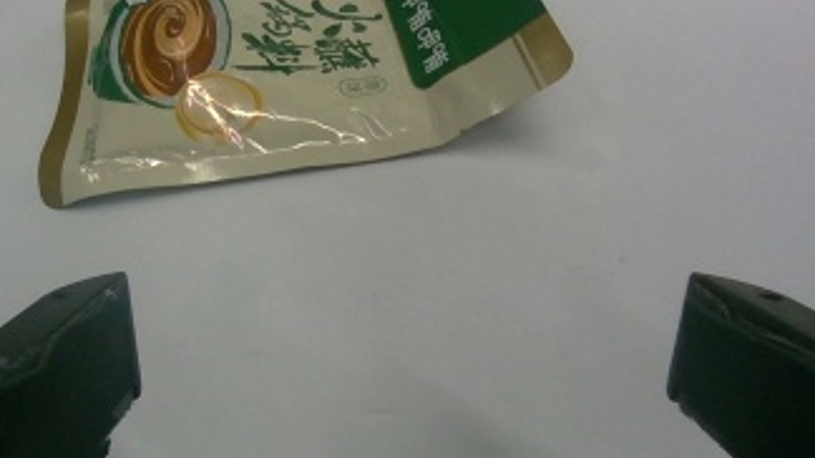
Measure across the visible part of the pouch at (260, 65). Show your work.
Real size ≈ 17.9 cm
Edges: (61, 95), (553, 23)
Apparent size = √((553 − 61)² + (95 − 23)²) = 497 px
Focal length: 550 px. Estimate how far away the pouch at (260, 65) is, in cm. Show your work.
Depth = focal length × real size / apparent size = 550 × 17.9 / 497 = 19.8 cm
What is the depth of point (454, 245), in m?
0.168
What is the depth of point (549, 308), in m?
0.155
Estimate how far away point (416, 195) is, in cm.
17.9
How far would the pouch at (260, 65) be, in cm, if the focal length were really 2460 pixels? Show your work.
Depth = focal length × real size / apparent size = 2460 × 17.9 / 497 = 88.6 cm
